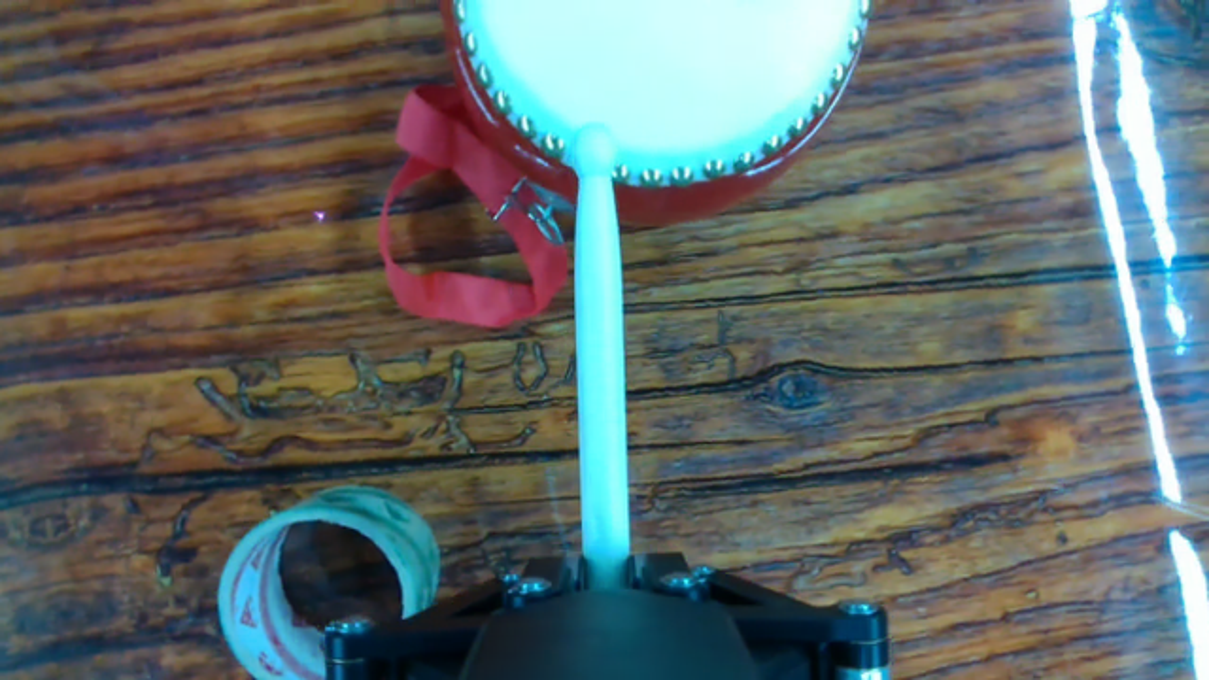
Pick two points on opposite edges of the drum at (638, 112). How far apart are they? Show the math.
True size ≈ 15.1 cm
Endpoints: (471, 112), (828, 112)
Apparent size = 828 - 471 = 357 px
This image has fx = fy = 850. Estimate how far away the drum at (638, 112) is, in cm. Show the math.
Distance from the camera = focal length * true size / apparent size = 850 * 15.1 / 357 = 36.0 cm
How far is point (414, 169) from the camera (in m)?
0.451
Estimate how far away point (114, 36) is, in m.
0.449
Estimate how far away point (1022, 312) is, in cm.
45.4
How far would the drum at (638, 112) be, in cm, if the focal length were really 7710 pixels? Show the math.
Distance from the camera = focal length * true size / apparent size = 7710 * 15.1 / 357 = 326.1 cm
